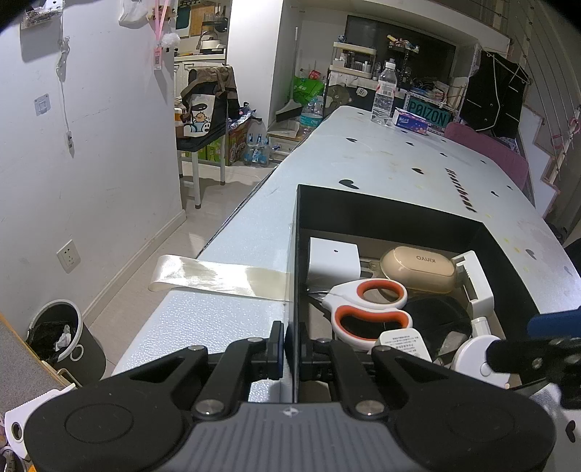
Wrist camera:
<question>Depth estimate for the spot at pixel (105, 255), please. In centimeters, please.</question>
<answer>91.5</answer>
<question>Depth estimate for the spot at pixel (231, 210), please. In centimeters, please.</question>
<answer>158.5</answer>
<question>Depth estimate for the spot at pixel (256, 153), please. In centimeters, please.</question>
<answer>204.3</answer>
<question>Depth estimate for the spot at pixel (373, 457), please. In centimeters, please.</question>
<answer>4.2</answer>
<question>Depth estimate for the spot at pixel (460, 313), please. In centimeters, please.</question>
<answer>18.3</answer>
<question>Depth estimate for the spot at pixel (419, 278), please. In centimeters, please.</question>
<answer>20.1</answer>
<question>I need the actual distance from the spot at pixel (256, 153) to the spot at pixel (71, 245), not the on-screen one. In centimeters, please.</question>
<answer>163.2</answer>
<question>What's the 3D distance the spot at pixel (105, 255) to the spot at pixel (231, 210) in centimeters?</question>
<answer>83.0</answer>
